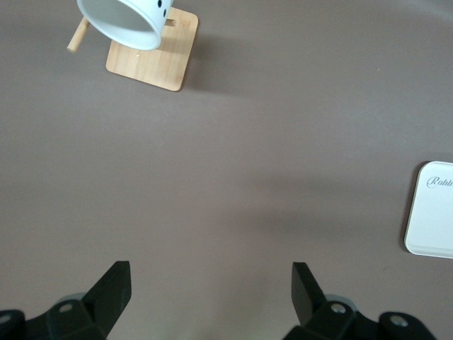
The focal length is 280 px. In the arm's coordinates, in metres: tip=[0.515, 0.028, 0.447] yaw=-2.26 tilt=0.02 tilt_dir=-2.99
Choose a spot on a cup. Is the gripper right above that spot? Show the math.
Cup: pixel (128, 21)
Where the gripper would land: (221, 180)
Gap right in the image ≈ -0.110 m
Gap up in the image ≈ 0.239 m
Image right, in the arm's axes = (cos(yaw), sin(yaw)) = (cos(-2.26), sin(-2.26)) = (-0.636, -0.772)
Image up, in the arm's axes = (-sin(yaw), cos(yaw)) = (0.772, -0.636)
Move = gap right · image right + gap up · image up = -0.110 · (-0.636, -0.772) + 0.239 · (0.772, -0.636) = (0.254, -0.067) m
New position = tip + move = (0.515, 0.028) + (0.254, -0.067) = (0.769, -0.039) m
Distance to move = √(0.254² + (-0.067)²) = 0.263 m
Lined up (within 0.02 m)? 0.263 ≥ 0.02, so no
